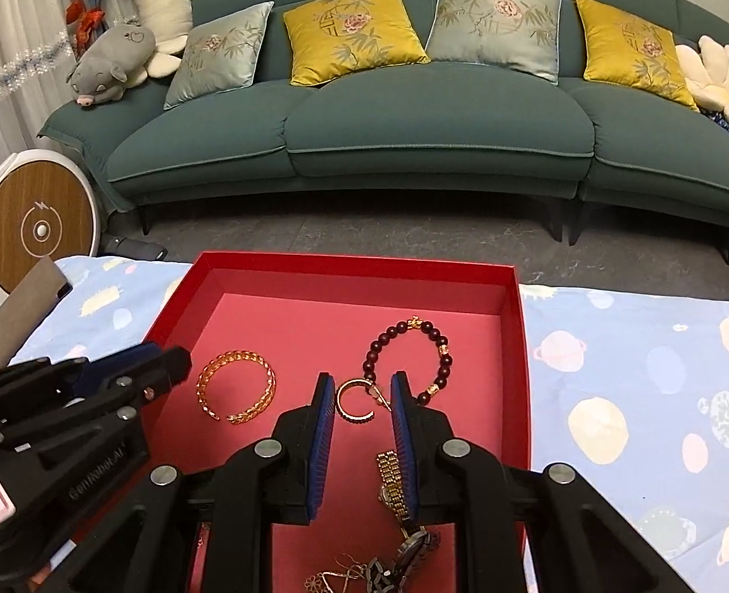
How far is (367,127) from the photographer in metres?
0.686

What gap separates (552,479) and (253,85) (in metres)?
1.242

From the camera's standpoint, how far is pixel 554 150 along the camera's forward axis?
61.0cm

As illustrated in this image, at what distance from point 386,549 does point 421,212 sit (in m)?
0.958

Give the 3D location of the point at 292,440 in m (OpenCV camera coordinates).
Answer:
(-0.018, 0.037, 0.083)

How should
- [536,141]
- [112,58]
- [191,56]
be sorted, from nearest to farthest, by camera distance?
[536,141]
[112,58]
[191,56]

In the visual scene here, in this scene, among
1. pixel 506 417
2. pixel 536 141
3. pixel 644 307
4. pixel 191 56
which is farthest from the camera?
pixel 191 56

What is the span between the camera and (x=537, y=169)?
65.1 cm

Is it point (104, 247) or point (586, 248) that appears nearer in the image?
point (586, 248)

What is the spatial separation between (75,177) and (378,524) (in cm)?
128.6

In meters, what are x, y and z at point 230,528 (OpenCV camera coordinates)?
(-0.024, 0.042, 0.050)

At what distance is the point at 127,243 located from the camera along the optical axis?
3.410 feet

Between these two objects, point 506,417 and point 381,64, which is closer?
point 506,417

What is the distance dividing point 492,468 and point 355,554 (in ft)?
0.441

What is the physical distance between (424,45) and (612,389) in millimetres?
1112

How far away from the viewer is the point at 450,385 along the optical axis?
0.707 feet

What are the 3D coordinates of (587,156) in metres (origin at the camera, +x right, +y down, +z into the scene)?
(0.486, -0.301, 0.601)

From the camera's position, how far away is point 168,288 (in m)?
0.314

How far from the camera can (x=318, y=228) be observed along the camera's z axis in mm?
1023

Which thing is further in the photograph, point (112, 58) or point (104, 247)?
point (104, 247)

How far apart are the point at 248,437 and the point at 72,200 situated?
116.3 centimetres

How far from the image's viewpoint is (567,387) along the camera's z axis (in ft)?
0.652

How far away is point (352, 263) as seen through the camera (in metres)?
0.242
